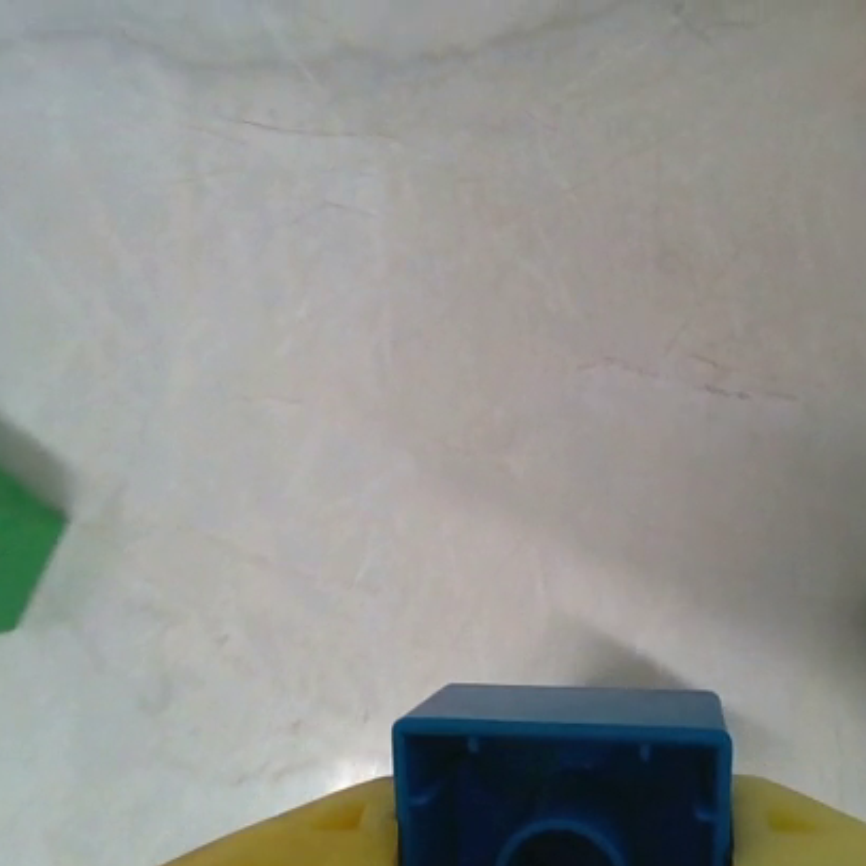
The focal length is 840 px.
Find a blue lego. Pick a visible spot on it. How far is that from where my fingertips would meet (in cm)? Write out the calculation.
Where the fingertips would meet: at (563, 829), depth ≈ 9.3 cm
Blue lego: at (567, 809), depth ≈ 7.8 cm
Forward = object depth - fingertip depth = 7.8 - 9.3 = -1.5 cm
Right of the fingertips ≈ 0.0 cm
Down from the fingertips ≈ -0.7 cm
Distance = √(forward² + right² + down²) = √((-1.5)² + 0.0² + (-0.7)²) = 1.7 cm
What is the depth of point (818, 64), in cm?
14.5
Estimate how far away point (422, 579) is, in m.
0.167
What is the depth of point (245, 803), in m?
0.179
